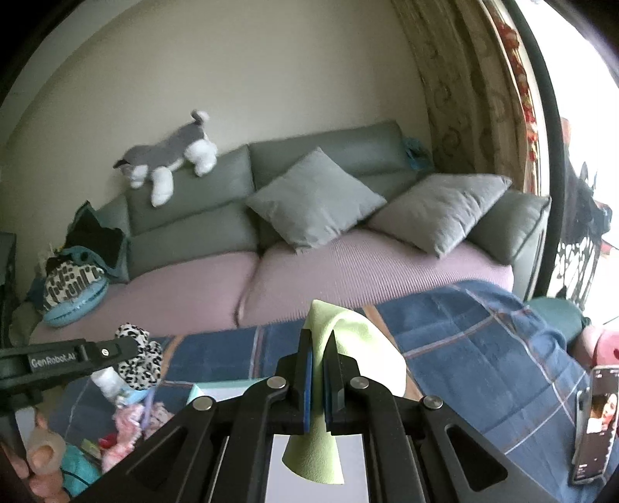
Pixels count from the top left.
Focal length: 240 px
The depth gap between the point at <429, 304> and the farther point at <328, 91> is sixty-two centimetres.
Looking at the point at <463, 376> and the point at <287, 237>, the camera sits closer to the point at <463, 376>.
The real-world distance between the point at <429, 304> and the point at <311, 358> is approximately thirty-nine centimetres.
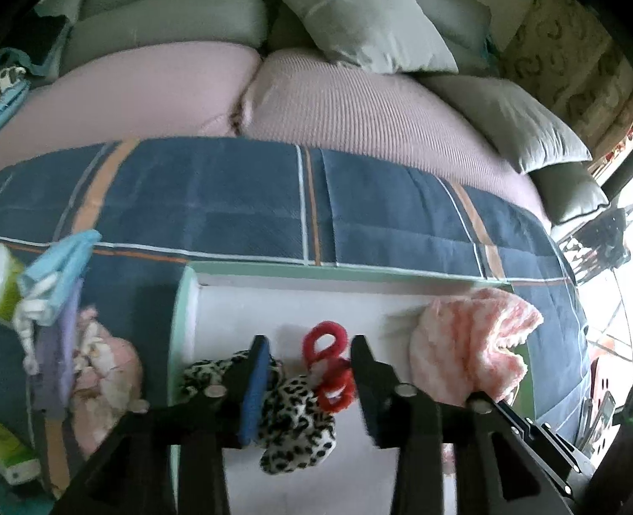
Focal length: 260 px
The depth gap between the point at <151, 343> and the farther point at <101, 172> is five centimetres.
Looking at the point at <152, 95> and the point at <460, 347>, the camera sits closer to the point at <460, 347>.
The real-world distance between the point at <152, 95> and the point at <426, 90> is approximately sixty centimetres.
